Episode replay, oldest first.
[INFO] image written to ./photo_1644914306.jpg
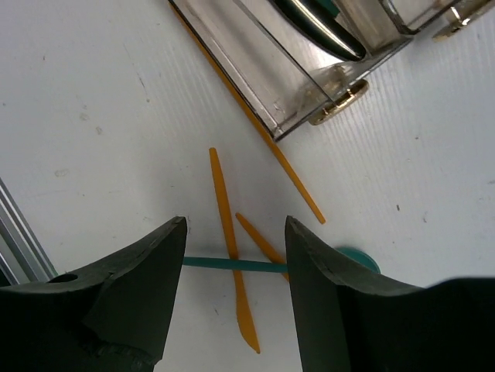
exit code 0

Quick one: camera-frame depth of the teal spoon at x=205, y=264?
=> 24.2 cm.
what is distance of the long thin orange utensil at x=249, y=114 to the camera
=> 21.7 cm.
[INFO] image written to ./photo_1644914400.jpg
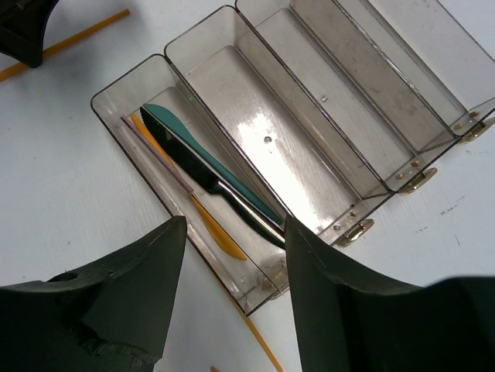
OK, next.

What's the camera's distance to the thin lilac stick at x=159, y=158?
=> 30.4 cm.
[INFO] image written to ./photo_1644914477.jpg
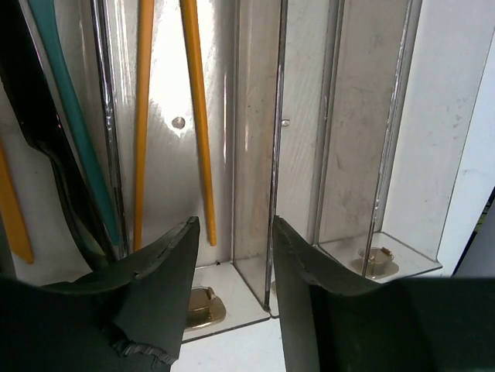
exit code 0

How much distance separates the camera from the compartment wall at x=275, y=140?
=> 15.7 cm.
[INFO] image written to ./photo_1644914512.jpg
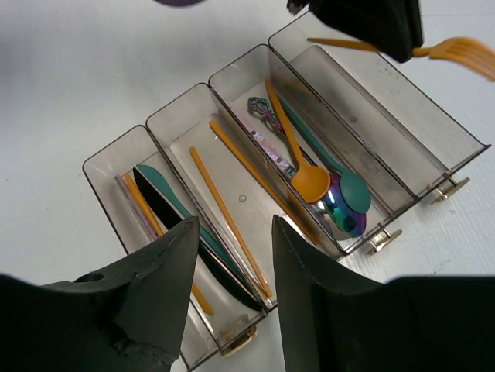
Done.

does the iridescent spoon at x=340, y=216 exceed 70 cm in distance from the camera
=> Nope.
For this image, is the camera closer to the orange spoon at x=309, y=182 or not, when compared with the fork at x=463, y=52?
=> Nope.
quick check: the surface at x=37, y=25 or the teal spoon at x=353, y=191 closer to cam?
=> The teal spoon at x=353, y=191.
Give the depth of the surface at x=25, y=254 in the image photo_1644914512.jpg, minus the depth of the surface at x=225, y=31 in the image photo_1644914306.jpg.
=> 15.1 cm.
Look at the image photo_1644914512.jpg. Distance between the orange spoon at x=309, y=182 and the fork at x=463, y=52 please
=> 15.8 cm.
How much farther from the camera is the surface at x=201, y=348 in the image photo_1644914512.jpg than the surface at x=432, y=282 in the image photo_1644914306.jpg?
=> 6.3 cm.
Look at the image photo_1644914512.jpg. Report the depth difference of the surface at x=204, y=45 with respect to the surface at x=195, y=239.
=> 26.9 cm.
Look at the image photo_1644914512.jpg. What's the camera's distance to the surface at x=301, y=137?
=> 35.4 cm.
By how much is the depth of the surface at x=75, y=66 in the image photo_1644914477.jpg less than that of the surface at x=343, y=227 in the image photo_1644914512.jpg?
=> 14.3 cm.
